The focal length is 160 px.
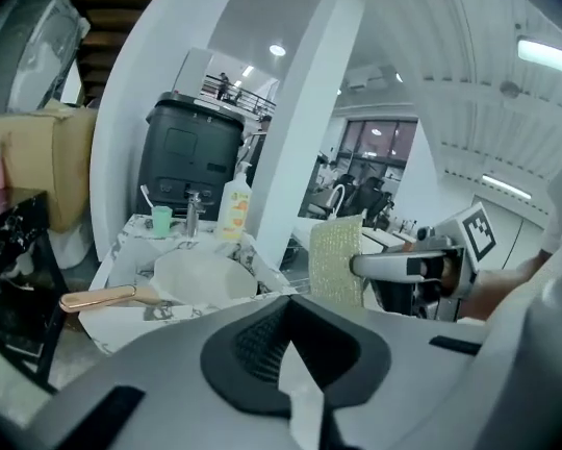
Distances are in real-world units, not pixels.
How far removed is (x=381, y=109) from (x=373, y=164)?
85.70 inches

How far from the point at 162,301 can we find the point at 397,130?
23.932ft

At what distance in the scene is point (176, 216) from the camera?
821 mm

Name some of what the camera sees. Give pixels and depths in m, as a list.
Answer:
- scrubber (334, 265): 0.190 m
- pan (205, 276): 0.530 m

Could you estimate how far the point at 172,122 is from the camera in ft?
2.042

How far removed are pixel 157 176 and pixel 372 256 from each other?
3.192 ft

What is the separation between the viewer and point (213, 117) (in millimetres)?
713

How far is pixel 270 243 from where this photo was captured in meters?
0.854

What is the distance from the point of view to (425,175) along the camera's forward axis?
3.684 metres

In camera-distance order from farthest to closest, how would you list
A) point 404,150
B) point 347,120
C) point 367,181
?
1. point 347,120
2. point 404,150
3. point 367,181

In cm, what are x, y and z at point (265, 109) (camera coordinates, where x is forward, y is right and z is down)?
(554.9, -63.6, -470.2)

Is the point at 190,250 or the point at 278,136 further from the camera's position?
the point at 278,136

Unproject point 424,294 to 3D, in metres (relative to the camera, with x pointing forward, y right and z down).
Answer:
(0.143, 0.174, 0.086)

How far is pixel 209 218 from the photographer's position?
0.941 metres

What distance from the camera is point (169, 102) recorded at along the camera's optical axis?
22.20 inches

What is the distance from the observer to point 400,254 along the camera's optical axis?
0.146 m

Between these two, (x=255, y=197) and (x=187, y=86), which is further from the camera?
(x=187, y=86)

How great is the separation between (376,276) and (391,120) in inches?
287.00
